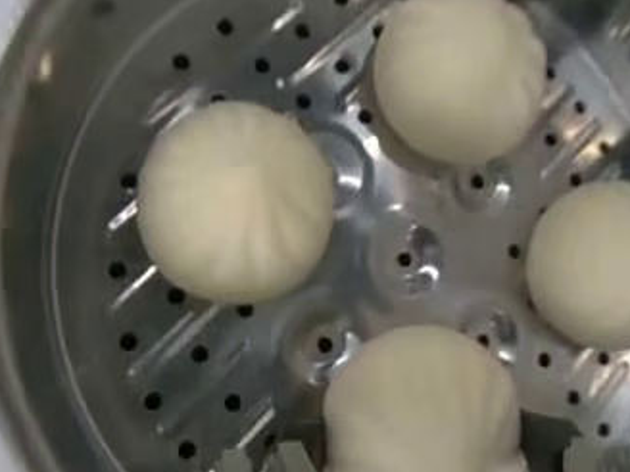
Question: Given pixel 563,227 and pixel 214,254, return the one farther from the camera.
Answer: pixel 563,227

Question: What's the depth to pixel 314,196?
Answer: 9.4 in

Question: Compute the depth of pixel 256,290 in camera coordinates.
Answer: 9.3 in

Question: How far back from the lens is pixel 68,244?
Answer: 10.2 in

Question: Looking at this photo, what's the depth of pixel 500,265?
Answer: 11.1 in

